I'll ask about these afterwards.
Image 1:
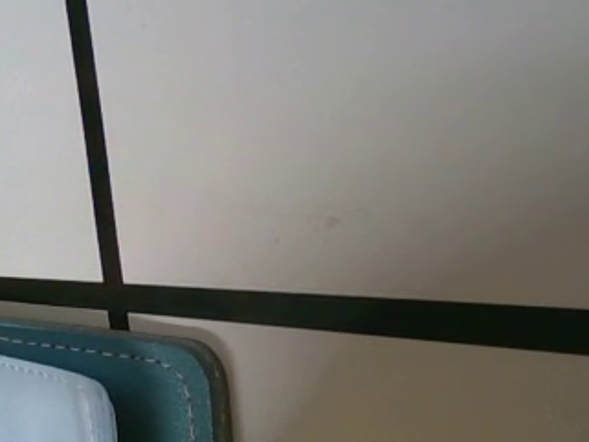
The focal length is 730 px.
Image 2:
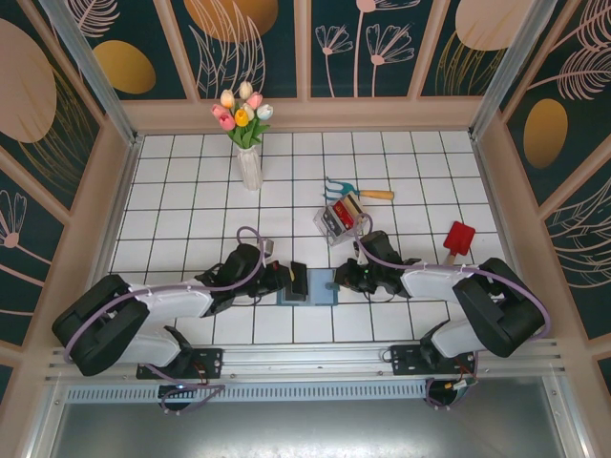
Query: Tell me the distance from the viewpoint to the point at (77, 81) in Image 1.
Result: It's 9.3 cm away.
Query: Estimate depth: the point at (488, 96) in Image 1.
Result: Approximately 6.4 cm.
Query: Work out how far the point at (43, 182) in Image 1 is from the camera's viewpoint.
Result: 9.9 cm.
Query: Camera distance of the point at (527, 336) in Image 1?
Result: About 6.5 cm.
